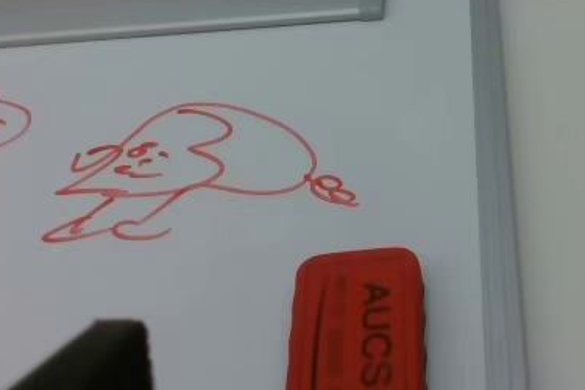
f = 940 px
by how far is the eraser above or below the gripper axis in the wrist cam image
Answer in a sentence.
The up/down move of the end effector in its own frame that lines it up with the eraser is 7 inches down.
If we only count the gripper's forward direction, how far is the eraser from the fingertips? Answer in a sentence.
Depth-wise, along the approach, the eraser lies in front of the fingers by 8 inches.
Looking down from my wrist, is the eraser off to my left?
Yep.
